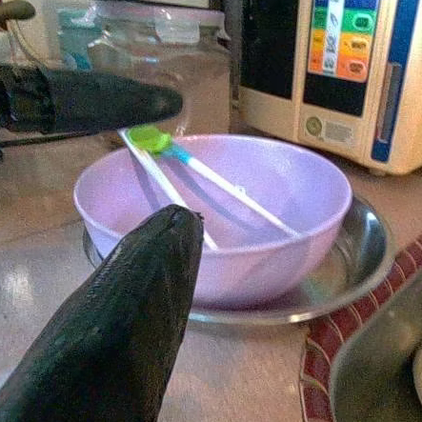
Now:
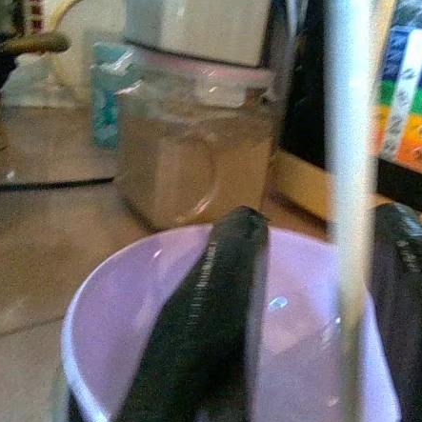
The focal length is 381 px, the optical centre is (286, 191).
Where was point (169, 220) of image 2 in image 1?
hidden
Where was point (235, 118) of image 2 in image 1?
[195, 54]
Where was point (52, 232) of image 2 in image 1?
[54, 171]
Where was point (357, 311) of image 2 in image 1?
moved
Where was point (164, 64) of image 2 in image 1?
[126, 12]
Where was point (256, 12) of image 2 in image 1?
out of view
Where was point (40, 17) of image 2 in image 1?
out of view
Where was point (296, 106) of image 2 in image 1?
[250, 43]
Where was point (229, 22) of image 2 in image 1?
out of view
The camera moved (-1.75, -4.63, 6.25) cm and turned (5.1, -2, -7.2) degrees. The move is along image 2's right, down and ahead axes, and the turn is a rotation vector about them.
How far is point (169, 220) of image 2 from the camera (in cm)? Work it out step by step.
Match in image 1: hidden, so can't triangulate
Depth ≈ 30.8 cm
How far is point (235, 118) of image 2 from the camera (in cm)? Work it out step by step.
Match in image 1: (195, 54)
Lens distortion: small
Without the rotation = (195, 54) rotated by (-5.1, 2, 7.2) degrees = (226, 83)
Shift in y = 83 − 118 = -35 px
Pixels from centre = 83 − 191 = -108 px
Depth = (focal length × move down − pixels from centre × move ahead) / shift = (381 × (-4.63) − (-108) × 6.25) / (-35) = (-1764.03 − (-675)) / (-35) = -1089.03 / (-35) = 31.1 cm
